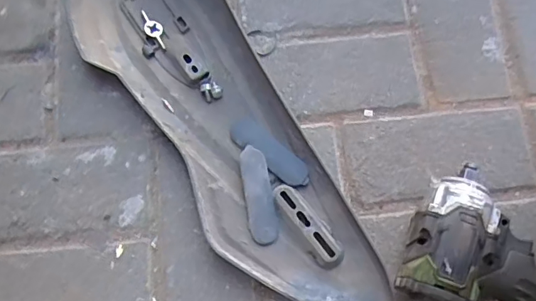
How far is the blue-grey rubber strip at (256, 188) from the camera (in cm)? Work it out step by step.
Edges: (251, 145), (266, 245)
Physical span ≈ 9.6 cm
Span in pixels = √((266 - 251)² + (245 - 145)²) = 101 px
Focal length ≈ 510 px
Depth = focal length × physical span / span in pixels = 510 × 9.6 / 101 = 48.5 cm
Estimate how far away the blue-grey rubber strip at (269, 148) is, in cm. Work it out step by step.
Edges: (233, 123), (308, 182)
Physical span ≈ 9.6 cm
Span in pixels = √((308 - 233)² + (182 - 123)²) = 95 px
Depth = focal length × physical span / span in pixels = 510 × 9.6 / 95 = 51.5 cm
